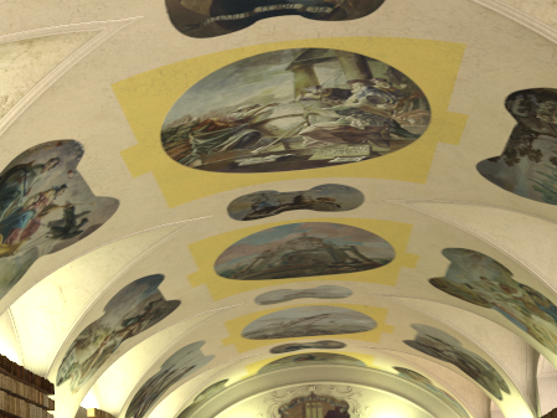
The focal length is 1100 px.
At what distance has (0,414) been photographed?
17.1m

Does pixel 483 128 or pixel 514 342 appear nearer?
pixel 483 128

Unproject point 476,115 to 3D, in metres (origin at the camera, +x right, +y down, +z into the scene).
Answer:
(2.63, -1.22, 15.38)

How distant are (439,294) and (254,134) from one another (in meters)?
10.4

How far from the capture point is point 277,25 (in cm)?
1313

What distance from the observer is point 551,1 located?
40.3 feet

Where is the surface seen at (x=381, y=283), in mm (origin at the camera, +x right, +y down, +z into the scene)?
(2368, 1741, 25959)

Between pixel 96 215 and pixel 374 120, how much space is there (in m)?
4.54

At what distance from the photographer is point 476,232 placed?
66.7ft

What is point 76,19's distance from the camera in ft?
38.6

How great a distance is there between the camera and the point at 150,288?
2252 centimetres

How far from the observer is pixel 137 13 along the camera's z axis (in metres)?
12.1

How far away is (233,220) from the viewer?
20.4 meters

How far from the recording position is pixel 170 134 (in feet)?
51.3

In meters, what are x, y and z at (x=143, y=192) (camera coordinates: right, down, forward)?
(-2.14, -0.26, 17.40)

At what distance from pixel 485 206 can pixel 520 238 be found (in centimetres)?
191

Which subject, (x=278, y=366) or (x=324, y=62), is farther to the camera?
(x=278, y=366)

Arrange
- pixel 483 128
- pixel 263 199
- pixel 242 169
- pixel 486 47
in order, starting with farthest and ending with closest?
pixel 263 199 > pixel 242 169 > pixel 483 128 > pixel 486 47

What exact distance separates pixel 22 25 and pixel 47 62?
3.58 ft

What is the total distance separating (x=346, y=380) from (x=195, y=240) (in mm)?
18894

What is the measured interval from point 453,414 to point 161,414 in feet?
32.8

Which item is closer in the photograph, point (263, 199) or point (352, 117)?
point (352, 117)

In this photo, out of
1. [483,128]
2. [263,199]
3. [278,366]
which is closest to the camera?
[483,128]
